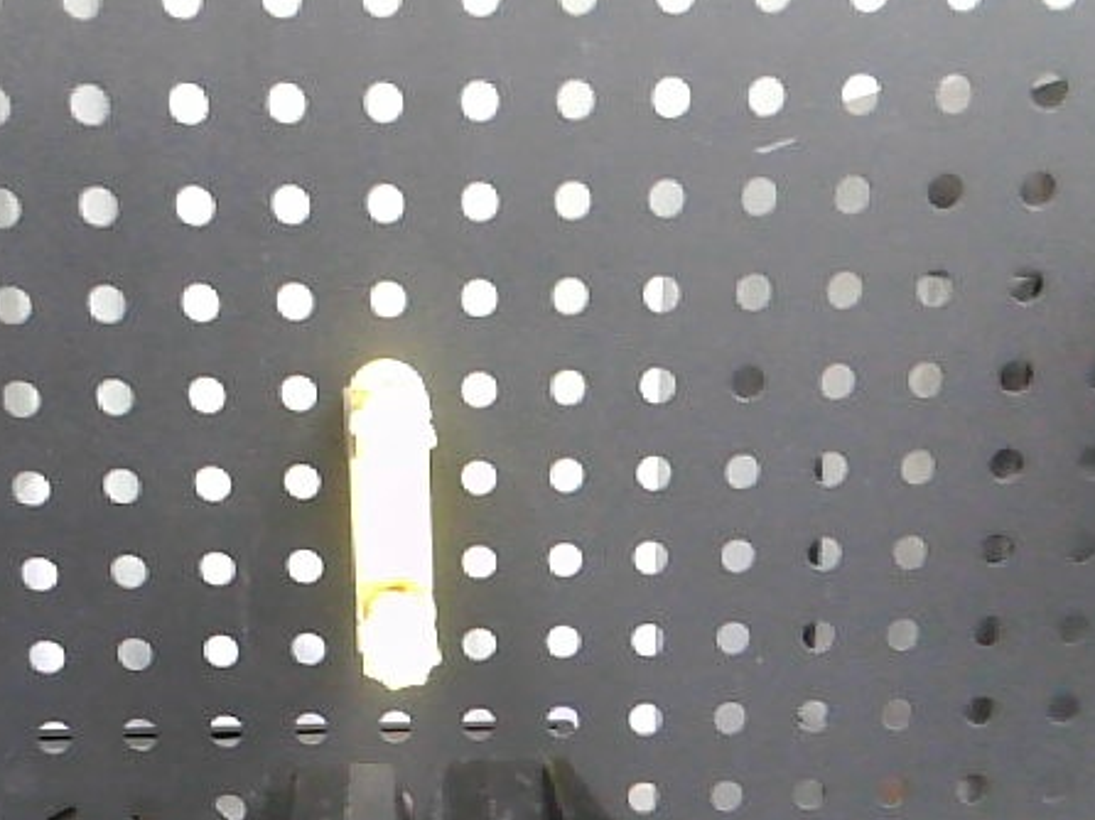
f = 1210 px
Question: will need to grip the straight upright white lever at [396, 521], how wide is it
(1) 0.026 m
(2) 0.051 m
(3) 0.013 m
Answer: (3) 0.013 m

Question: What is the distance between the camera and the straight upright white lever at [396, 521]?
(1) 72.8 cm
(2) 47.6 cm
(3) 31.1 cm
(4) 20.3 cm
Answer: (4) 20.3 cm

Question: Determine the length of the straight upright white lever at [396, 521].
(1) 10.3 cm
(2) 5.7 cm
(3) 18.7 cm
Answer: (2) 5.7 cm

